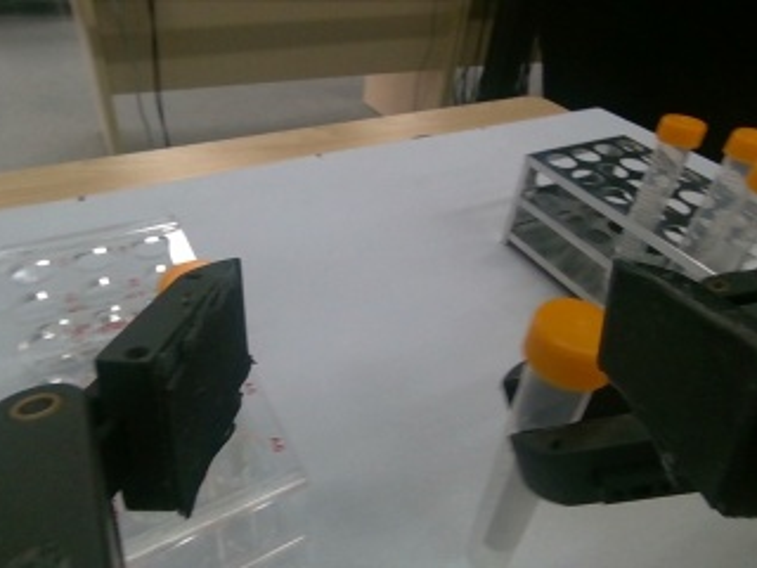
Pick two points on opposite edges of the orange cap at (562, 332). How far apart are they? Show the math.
Actual size ≈ 2.1 cm
Endpoints: (560, 299), (566, 388)
Apparent size = √((566 − 560)² + (388 − 299)²) = 89 px
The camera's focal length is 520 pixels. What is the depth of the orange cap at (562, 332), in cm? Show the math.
Distance from the camera = focal length × actual size / apparent size = 520 × 2.1 / 89 = 12.3 cm
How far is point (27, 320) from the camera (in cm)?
19.4
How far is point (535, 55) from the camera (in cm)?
151.6
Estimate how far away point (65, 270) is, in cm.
21.6
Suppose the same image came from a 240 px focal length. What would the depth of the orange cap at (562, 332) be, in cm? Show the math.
Distance from the camera = focal length × actual size / apparent size = 240 × 2.1 / 89 = 5.7 cm
